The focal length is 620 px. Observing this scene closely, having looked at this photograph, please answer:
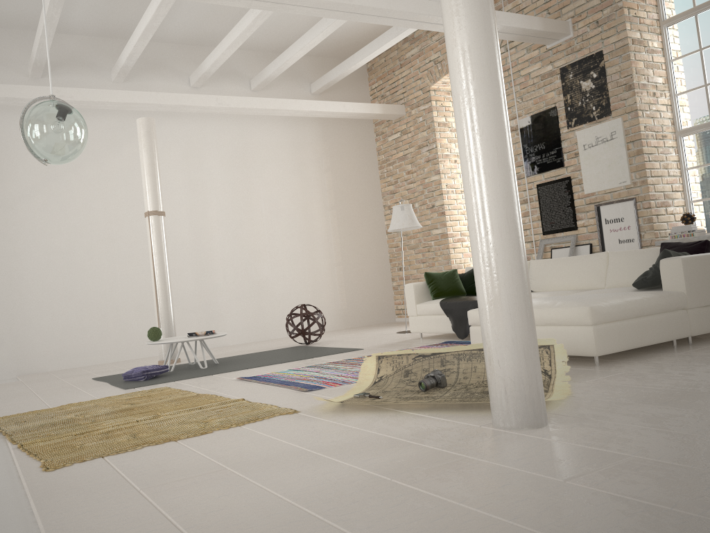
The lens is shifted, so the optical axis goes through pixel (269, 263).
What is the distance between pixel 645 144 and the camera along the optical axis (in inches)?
274

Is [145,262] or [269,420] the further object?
[145,262]

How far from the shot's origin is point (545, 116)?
799 centimetres

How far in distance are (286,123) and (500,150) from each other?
7.91 meters

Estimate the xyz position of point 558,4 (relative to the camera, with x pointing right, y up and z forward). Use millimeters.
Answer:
(3611, 3234, 7731)

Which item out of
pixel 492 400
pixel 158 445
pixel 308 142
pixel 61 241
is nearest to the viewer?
pixel 492 400

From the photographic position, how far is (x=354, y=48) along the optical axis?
421 inches

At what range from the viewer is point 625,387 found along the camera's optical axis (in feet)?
11.2

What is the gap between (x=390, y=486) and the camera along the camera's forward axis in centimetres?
218

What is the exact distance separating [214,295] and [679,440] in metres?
7.63

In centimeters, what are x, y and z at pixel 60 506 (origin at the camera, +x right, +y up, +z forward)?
(-80, -93, 236)

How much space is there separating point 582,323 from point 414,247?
636 cm

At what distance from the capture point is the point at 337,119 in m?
10.9

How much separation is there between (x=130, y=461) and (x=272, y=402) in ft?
4.57

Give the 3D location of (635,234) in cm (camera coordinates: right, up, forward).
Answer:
(418, 32, 706)

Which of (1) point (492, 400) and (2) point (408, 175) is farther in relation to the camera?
(2) point (408, 175)

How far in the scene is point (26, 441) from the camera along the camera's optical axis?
12.0ft

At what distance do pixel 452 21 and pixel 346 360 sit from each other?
375 centimetres

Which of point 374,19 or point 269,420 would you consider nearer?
point 269,420

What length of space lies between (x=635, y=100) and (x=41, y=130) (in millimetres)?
6324

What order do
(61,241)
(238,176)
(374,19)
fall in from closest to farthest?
1. (374,19)
2. (61,241)
3. (238,176)

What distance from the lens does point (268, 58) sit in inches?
410

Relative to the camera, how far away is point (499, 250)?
2.79 metres
